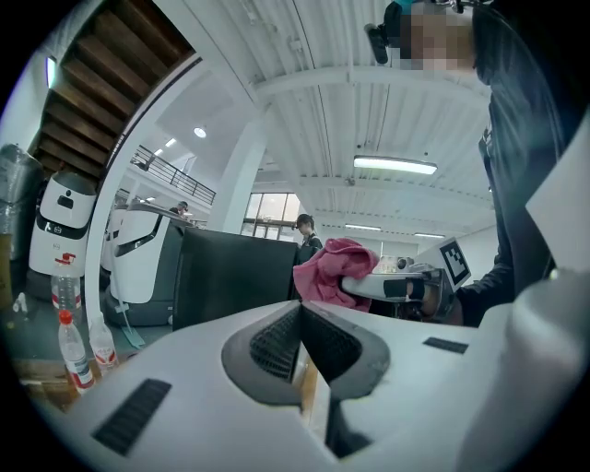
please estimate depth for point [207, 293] Point [207, 293] sits about 29.8 cm away.
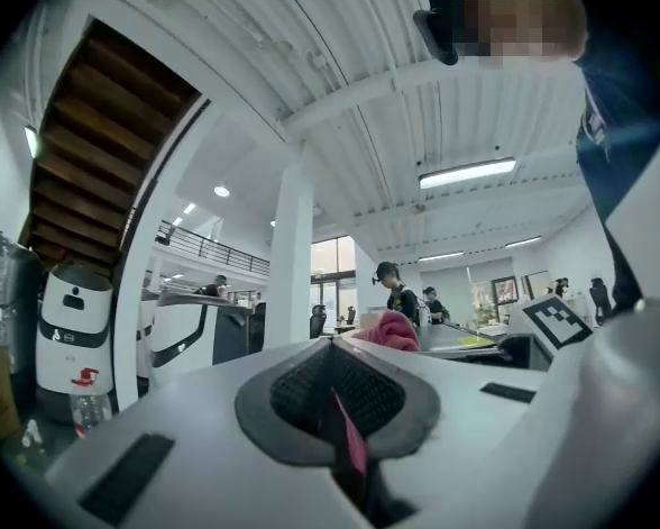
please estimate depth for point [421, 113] Point [421, 113] sits about 114.5 cm away.
